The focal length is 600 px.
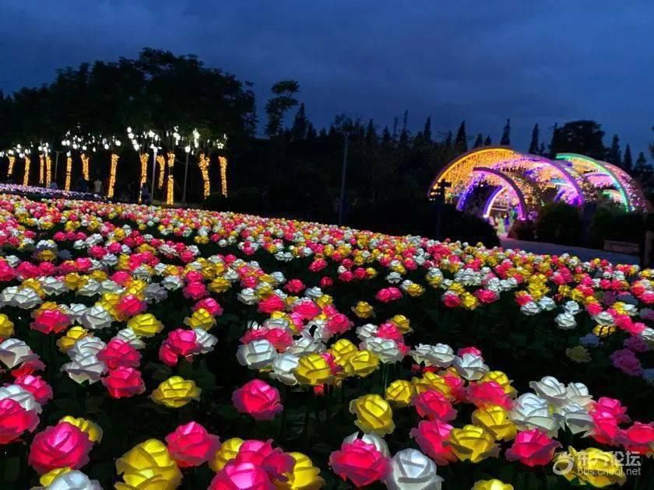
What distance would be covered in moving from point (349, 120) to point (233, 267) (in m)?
59.8

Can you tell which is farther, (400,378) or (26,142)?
(26,142)

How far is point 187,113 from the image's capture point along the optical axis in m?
37.3

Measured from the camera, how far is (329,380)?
204 centimetres

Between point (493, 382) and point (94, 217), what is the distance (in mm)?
9223

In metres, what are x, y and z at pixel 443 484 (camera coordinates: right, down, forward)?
(0.33, 0.67, 1.69)

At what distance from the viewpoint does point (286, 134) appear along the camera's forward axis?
65.9 m

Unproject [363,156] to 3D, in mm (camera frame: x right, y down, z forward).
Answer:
(3318, -7927, 54156)

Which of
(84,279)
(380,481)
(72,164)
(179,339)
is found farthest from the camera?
(72,164)

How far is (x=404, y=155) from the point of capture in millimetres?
58125

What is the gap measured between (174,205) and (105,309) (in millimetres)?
30263

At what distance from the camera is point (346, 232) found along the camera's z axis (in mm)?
10969

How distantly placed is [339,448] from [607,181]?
105 ft

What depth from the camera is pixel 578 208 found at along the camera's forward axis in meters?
27.1

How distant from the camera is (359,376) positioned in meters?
2.44

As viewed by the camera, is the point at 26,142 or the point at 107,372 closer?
the point at 107,372

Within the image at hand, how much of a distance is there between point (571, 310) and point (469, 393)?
2.56 m

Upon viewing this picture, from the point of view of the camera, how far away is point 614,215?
24219 mm

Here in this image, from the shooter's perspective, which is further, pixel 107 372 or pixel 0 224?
pixel 0 224

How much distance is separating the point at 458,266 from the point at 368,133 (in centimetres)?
5551

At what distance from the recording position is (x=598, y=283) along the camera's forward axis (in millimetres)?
6477

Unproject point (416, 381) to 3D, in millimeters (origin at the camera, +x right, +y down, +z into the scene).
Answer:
(320, 487, 2150)

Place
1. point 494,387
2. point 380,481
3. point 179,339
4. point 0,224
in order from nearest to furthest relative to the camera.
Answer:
1. point 380,481
2. point 494,387
3. point 179,339
4. point 0,224
